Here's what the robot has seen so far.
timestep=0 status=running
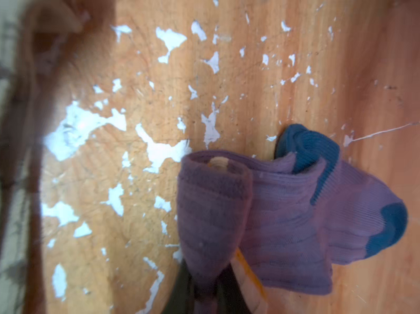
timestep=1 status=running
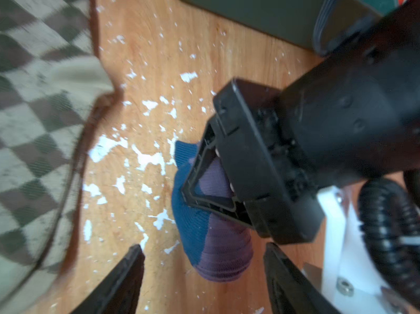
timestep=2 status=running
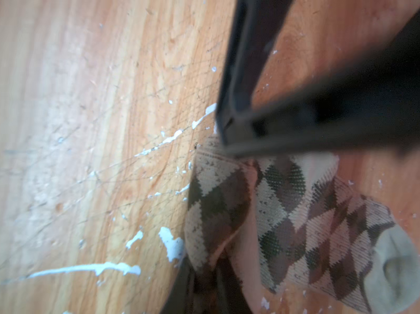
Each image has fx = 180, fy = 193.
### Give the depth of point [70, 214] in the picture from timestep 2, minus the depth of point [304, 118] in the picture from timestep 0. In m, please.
-0.04 m.

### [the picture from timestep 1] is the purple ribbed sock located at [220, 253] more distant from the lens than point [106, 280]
Yes.

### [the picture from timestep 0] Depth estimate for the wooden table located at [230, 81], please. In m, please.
0.10 m.

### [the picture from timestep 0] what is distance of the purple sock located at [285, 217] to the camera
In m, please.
0.12 m.

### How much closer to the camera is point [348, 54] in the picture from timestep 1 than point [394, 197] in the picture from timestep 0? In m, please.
0.11 m.

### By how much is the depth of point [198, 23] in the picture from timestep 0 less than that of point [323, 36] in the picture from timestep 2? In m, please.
0.06 m.

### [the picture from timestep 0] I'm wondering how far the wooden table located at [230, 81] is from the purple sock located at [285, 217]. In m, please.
0.09 m.

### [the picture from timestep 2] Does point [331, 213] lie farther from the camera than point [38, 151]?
Yes.

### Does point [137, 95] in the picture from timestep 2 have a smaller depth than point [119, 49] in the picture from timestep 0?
No.

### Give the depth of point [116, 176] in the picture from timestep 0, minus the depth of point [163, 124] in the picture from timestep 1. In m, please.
-0.09 m.

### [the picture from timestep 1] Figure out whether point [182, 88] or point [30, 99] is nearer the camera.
Point [30, 99].

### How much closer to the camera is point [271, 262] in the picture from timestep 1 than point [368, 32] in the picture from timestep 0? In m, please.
0.06 m.

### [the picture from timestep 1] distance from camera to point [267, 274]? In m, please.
0.09 m.

